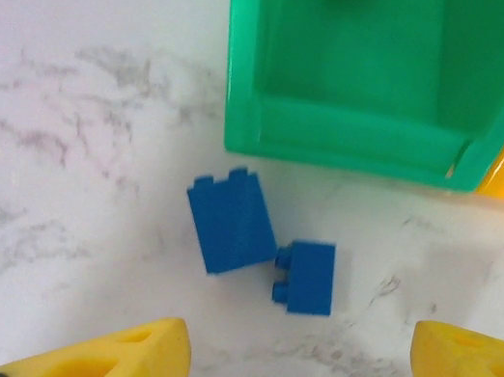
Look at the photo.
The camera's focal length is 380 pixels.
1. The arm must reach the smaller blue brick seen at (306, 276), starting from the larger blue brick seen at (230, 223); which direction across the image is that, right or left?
right
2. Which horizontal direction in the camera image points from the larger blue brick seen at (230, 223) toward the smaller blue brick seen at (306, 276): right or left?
right
